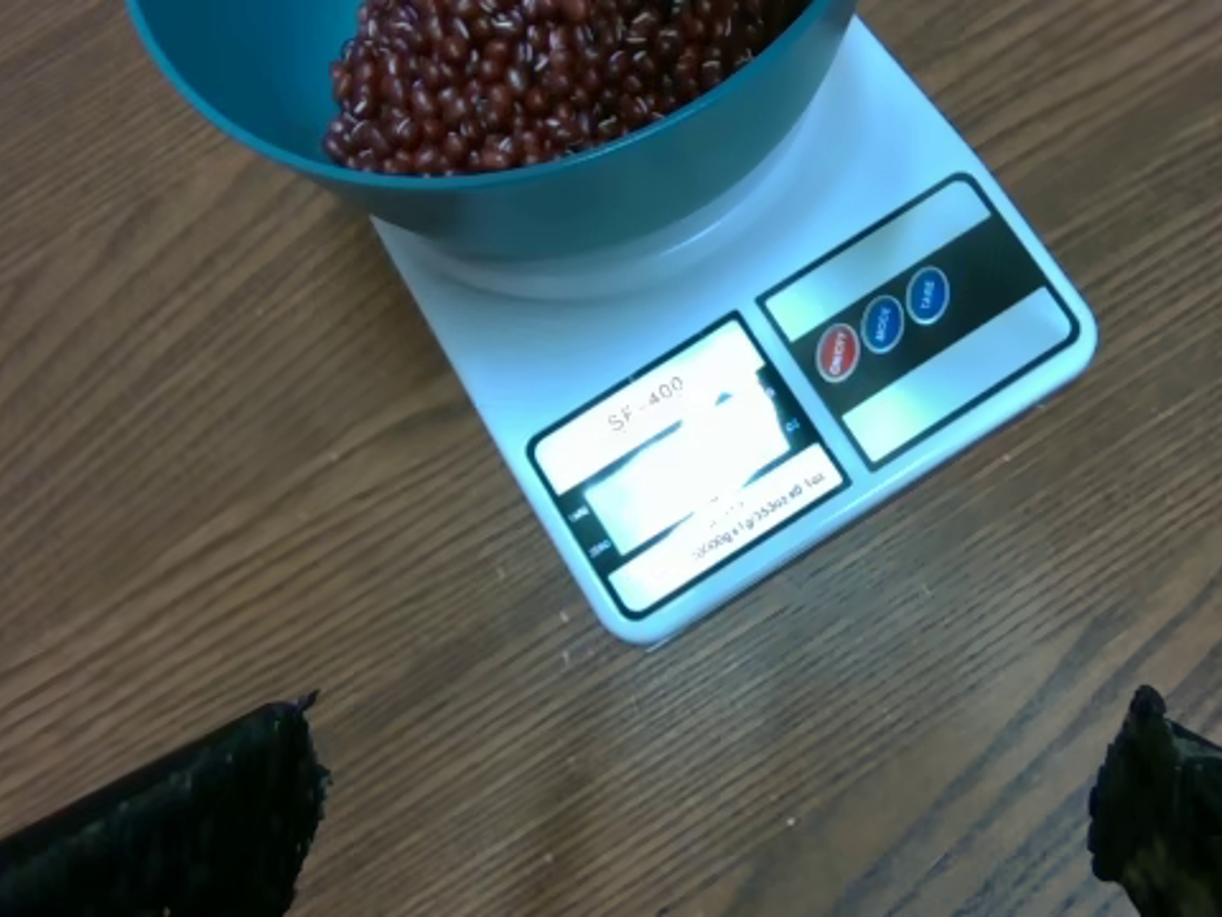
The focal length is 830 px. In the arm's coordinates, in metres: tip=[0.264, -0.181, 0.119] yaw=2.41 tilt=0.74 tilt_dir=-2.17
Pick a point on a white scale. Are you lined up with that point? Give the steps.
White scale: pixel (734, 373)
Where the gripper would land if lowered straight down: (774, 723)
Offset right in the picture ≈ -0.009 m
Offset up in the picture ≈ 0.088 m
Picture right, in the arm's axes = (cos(yaw), sin(yaw)) = (cos(2.41), sin(2.41)) = (-0.744, 0.668)
Picture up, in the arm's axes = (-sin(yaw), cos(yaw)) = (-0.668, -0.744)
Move = offset right * picture right + offset up * picture up = -0.009 * (-0.744, 0.668) + 0.088 * (-0.668, -0.744) = (-0.052, -0.071) m
Target = tip + move = (0.264, -0.181) + (-0.052, -0.071) = (0.212, -0.252) m
Distance to move = sqrt((-0.052)^2 + (-0.071)^2) = 0.088 m
Lined up (within 0.02 m)? 0.088 >= 0.02, so no
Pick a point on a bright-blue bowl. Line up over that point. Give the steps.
Bright-blue bowl: pixel (243, 52)
Where the gripper would land if lowered straight down: (774, 723)
Offset right in the picture ≈ -0.118 m
Offset up in the picture ≈ 0.148 m
Picture right, in the arm's axes = (cos(yaw), sin(yaw)) = (cos(2.41), sin(2.41)) = (-0.744, 0.668)
Picture up, in the arm's axes = (-sin(yaw), cos(yaw)) = (-0.668, -0.744)
Move = offset right * picture right + offset up * picture up = -0.118 * (-0.744, 0.668) + 0.148 * (-0.668, -0.744) = (-0.011, -0.189) m
Target = tip + move = (0.264, -0.181) + (-0.011, -0.189) = (0.253, -0.370) m
Distance to move = sqrt((-0.011)^2 + (-0.189)^2) = 0.189 m
Lined up before the move (within 0.02 m)? 0.189 >= 0.02, so no
